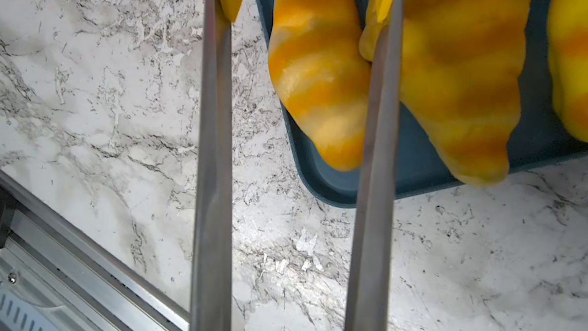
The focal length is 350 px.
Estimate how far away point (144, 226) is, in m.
0.29
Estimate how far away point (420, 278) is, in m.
0.22
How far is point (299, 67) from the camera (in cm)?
19.9
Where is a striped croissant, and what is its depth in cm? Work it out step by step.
Location: (318, 69)
Endpoints: (269, 55), (359, 55)
Size in the image = 359 - 269 = 90 px
Real size ≈ 5.3 cm
Distance from the camera = focal length · real size / size in the image = 350 · 5.3 / 90 = 20.6 cm
